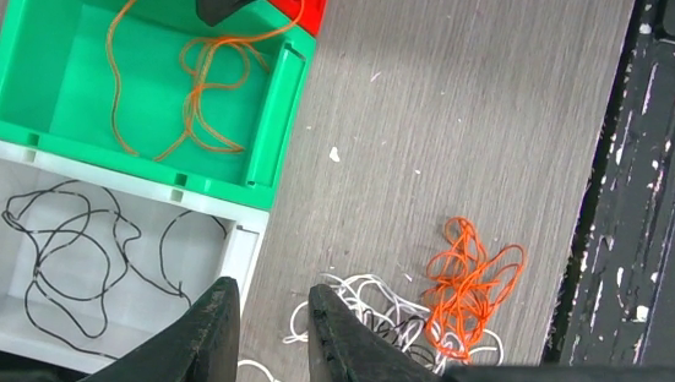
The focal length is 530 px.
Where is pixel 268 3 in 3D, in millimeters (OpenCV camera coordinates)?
(-42, -112, 321)

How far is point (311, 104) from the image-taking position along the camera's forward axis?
0.394 metres

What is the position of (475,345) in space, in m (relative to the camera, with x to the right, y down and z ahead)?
(0.103, 0.117, 0.406)

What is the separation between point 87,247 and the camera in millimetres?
363

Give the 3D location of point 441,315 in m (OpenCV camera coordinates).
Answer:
(0.075, 0.091, 0.393)

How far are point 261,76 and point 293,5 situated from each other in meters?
0.065

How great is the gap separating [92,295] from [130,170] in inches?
4.79

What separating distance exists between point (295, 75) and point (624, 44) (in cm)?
25.7

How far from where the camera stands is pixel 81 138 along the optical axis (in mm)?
365

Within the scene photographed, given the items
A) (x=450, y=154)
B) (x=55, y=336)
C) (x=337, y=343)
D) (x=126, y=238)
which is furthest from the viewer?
(x=450, y=154)

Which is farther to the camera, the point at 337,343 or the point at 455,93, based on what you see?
the point at 455,93

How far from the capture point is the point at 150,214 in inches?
14.60

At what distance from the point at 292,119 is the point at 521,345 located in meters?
0.243

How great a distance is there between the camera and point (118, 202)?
36.8 centimetres

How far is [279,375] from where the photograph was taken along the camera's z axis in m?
0.385

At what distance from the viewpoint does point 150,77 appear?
1.227ft

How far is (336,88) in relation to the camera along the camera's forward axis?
397 millimetres

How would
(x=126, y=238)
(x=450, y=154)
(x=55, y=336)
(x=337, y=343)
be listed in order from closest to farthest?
(x=337, y=343)
(x=55, y=336)
(x=126, y=238)
(x=450, y=154)

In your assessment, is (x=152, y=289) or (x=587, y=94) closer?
(x=152, y=289)

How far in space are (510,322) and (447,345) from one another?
0.179 ft

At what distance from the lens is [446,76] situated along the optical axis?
16.09 inches

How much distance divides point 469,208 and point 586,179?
0.092m

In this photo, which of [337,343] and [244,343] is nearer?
[337,343]
